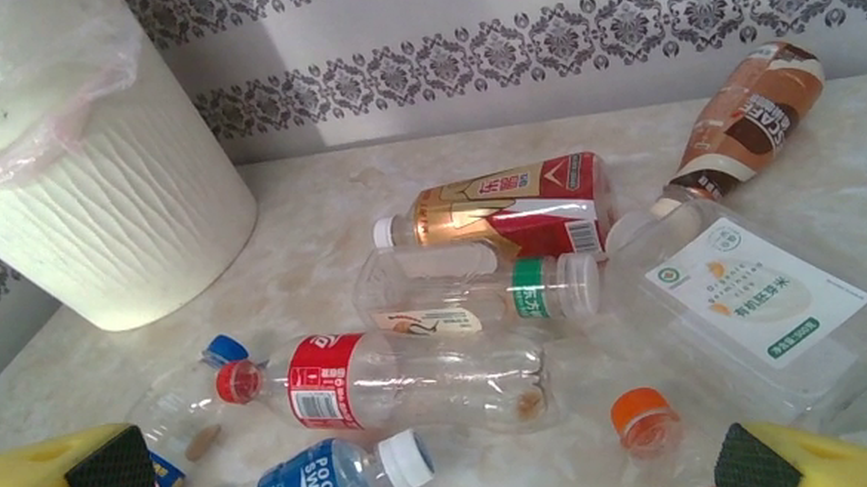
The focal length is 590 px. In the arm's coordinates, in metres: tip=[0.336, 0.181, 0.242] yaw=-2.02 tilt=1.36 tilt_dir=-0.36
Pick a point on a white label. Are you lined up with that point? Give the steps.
White label: at (759, 301)
Where the gripper would land if it went straight down: below the picture
Error right in the picture ≈ 0.103 m
Error up in the picture ≈ 0.153 m
Picture right, in the arm's axes = (cos(yaw), sin(yaw)) = (cos(-2.02), sin(-2.02)) = (-0.434, -0.901)
Picture up, in the arm's axes = (-sin(yaw), cos(yaw)) = (0.901, -0.434)
Move = error right × picture right + error up × picture up = 0.103 × (-0.434, -0.901) + 0.153 × (0.901, -0.434) = (0.093, -0.159) m
Goal = tip + move = (0.336, 0.181) + (0.093, -0.159) = (0.429, 0.022) m
Distance to move = √(0.093² + (-0.159)²) = 0.184 m
Lined up (within 0.02 m)? 0.184 ≥ 0.02, so no
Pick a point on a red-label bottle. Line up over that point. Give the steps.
Red-label bottle: at (389, 390)
Where the gripper would land if it went straight down: below the picture
Error right in the picture ≈ -0.103 m
Error up in the picture ≈ 0.160 m
Picture right, in the arm's axes = (cos(yaw), sin(yaw)) = (cos(-2.02), sin(-2.02)) = (-0.434, -0.901)
Picture up, in the arm's axes = (-sin(yaw), cos(yaw)) = (0.901, -0.434)
Move = error right × picture right + error up × picture up = -0.103 × (-0.434, -0.901) + 0.160 × (0.901, -0.434) = (0.189, 0.023) m
Goal = tip + move = (0.336, 0.181) + (0.189, 0.023) = (0.525, 0.204) m
Distance to move = √(0.189² + 0.023²) = 0.190 m
Already lined up (within 0.02 m)? 0.190 ≥ 0.02, so no
